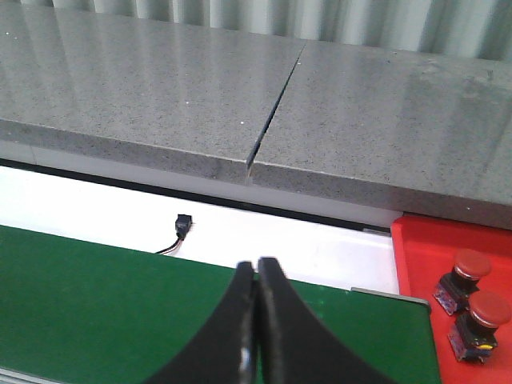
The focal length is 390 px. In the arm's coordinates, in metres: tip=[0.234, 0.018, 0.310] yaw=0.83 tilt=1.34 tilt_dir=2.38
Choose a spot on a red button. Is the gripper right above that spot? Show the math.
Red button: pixel (490, 308)
Spot straight below the gripper: below the picture
Gap right in the picture: about 0.238 m
Gap up in the picture: about 0.170 m
Picture right, in the arm's axes = (cos(yaw), sin(yaw)) = (cos(0.83), sin(0.83)) = (0.675, 0.738)
Picture up, in the arm's axes = (-sin(yaw), cos(yaw)) = (-0.738, 0.675)
Move = gap right * picture right + gap up * picture up = 0.238 * (0.675, 0.738) + 0.170 * (-0.738, 0.675) = (0.035, 0.290) m
New position = tip + move = (0.234, 0.018) + (0.035, 0.290) = (0.269, 0.308) m
Length of the move = sqrt(0.035^2 + 0.290^2) = 0.292 m
Lined up (within 0.02 m)? 0.292 >= 0.02, so no
